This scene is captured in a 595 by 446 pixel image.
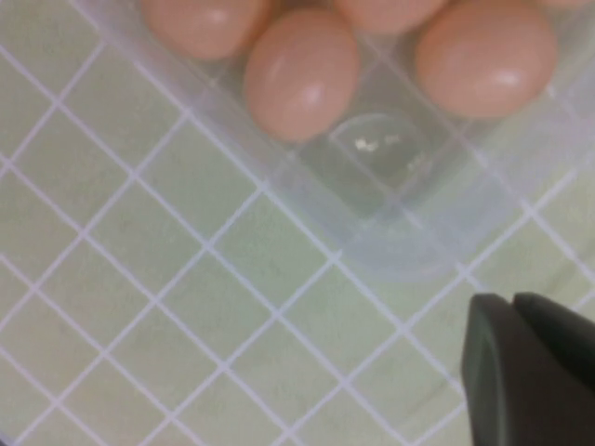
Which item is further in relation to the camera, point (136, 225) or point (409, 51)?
point (136, 225)

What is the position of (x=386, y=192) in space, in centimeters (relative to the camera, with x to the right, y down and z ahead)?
(4.5, -1.7, 26.5)

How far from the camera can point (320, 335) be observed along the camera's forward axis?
286 mm

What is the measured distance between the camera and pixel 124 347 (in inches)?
11.78

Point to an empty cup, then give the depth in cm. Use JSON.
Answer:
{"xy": [376, 158], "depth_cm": 26.2}

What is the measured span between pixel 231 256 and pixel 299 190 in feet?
0.17

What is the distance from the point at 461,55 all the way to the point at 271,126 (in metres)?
0.08

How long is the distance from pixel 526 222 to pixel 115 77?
8.16 inches

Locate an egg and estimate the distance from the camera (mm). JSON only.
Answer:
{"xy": [300, 74], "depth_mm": 223}

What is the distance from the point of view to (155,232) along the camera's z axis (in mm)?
285

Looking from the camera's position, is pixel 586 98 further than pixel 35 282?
No

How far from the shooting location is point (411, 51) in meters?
0.24

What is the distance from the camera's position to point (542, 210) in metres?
0.26

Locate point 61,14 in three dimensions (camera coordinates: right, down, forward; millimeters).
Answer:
(-108, -102, 269)

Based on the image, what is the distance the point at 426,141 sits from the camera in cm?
25.8

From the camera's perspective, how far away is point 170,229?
28.4cm

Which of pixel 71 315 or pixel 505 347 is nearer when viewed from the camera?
pixel 505 347

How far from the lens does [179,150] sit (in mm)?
276
